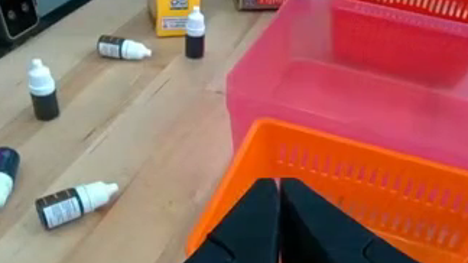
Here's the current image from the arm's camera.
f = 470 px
The end effector points straight at the small white-capped bottle at <64, 205> after shifting 11.6 cm to the left and 8.6 cm down.
